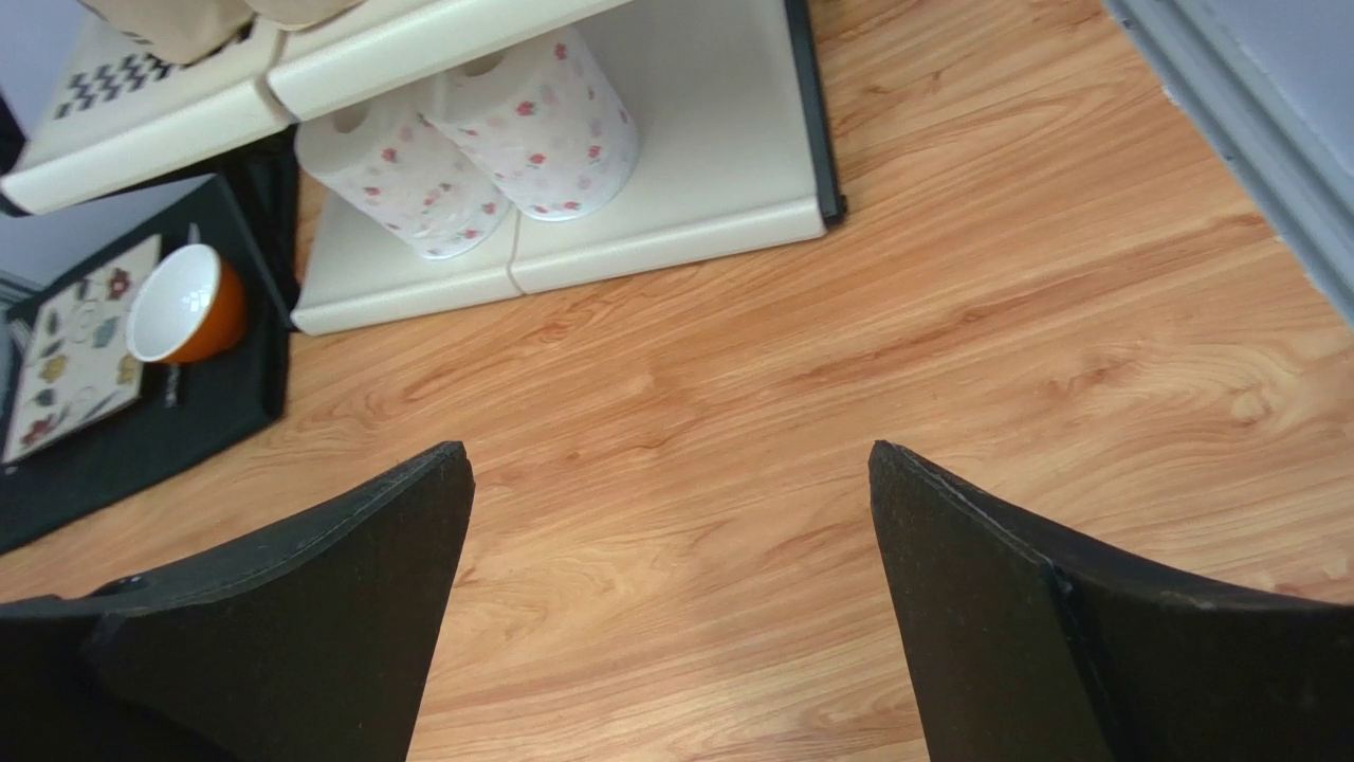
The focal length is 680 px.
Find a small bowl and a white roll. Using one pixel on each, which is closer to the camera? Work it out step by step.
Small bowl: pixel (185, 321), depth ~ 63.3 cm
White roll: pixel (529, 109), depth ~ 40.6 cm
Depths: 40.6 < 63.3
Closer to the camera: white roll
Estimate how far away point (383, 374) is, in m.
0.560
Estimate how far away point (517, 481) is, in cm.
47.1
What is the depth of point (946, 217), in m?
0.411
